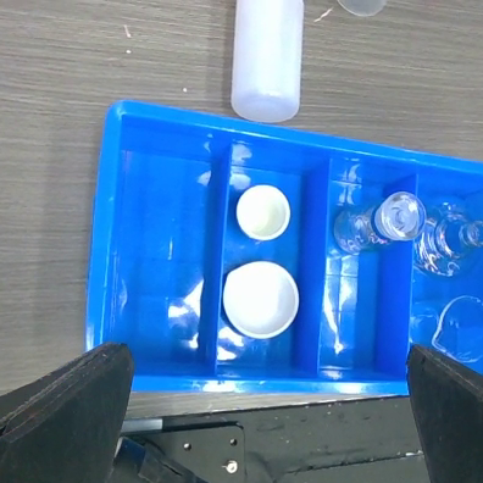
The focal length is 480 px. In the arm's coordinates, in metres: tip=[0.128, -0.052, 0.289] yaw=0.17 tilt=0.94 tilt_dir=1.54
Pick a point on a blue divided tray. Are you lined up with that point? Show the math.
Blue divided tray: at (176, 167)
Going straight down, the gripper lands at: (187, 327)
Gap right in the image ≈ -0.011 m
Gap up in the image ≈ 0.138 m
Image right, in the arm's axes = (cos(yaw), sin(yaw)) = (cos(0.17), sin(0.17)) = (0.986, 0.169)
Image up, in the arm's axes = (-sin(yaw), cos(yaw)) = (-0.169, 0.986)
Move = gap right × image right + gap up × image up = -0.011 × (0.986, 0.169) + 0.138 × (-0.169, 0.986) = (-0.034, 0.134) m
Target = tip + move = (0.128, -0.052) + (-0.034, 0.134) = (0.094, 0.082) m
Length of the move = √((-0.034)² + 0.134²) = 0.138 m
Lined up (within 0.02 m)? 0.138 ≥ 0.02, so no
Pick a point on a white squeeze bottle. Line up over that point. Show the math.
White squeeze bottle: at (268, 25)
Going straight down, the gripper lands at: (187, 327)
Gap right in the image ≈ 0.058 m
Gap up in the image ≈ 0.248 m
Image right, in the arm's axes = (cos(yaw), sin(yaw)) = (cos(0.17), sin(0.17)) = (0.986, 0.169)
Image up, in the arm's axes = (-sin(yaw), cos(yaw)) = (-0.169, 0.986)
Move = gap right × image right + gap up × image up = 0.058 × (0.986, 0.169) + 0.248 × (-0.169, 0.986) = (0.015, 0.254) m
Target = tip + move = (0.128, -0.052) + (0.015, 0.254) = (0.143, 0.202) m
Length of the move = √(0.015² + 0.254²) = 0.254 m
Lined up before the move (within 0.02 m)? 0.254 ≥ 0.02, so no
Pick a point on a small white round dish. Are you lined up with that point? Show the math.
Small white round dish: at (260, 292)
Going straight down, the gripper lands at: (187, 327)
Gap right in the image ≈ 0.060 m
Gap up in the image ≈ 0.030 m
Image right, in the arm's axes = (cos(yaw), sin(yaw)) = (cos(0.17), sin(0.17)) = (0.986, 0.169)
Image up, in the arm's axes = (-sin(yaw), cos(yaw)) = (-0.169, 0.986)
Move = gap right × image right + gap up × image up = 0.060 × (0.986, 0.169) + 0.030 × (-0.169, 0.986) = (0.054, 0.040) m
Target = tip + move = (0.128, -0.052) + (0.054, 0.040) = (0.182, -0.012) m
Length of the move = √(0.054² + 0.040²) = 0.067 m
Lined up (within 0.02 m)? 0.067 ≥ 0.02, so no
